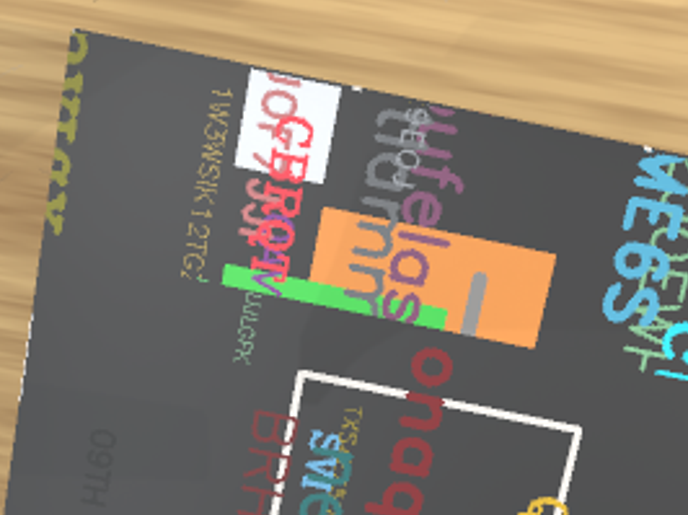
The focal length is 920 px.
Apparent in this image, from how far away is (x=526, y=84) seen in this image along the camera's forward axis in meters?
0.23

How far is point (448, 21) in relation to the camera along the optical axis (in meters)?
0.23

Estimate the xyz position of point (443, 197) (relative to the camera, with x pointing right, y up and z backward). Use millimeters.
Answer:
(23, 13, -211)

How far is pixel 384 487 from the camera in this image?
217mm

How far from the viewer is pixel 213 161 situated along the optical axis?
21.4cm

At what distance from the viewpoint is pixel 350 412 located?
0.708ft

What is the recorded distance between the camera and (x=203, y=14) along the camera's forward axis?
238 mm

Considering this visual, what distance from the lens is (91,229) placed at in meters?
0.22

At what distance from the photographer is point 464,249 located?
212mm
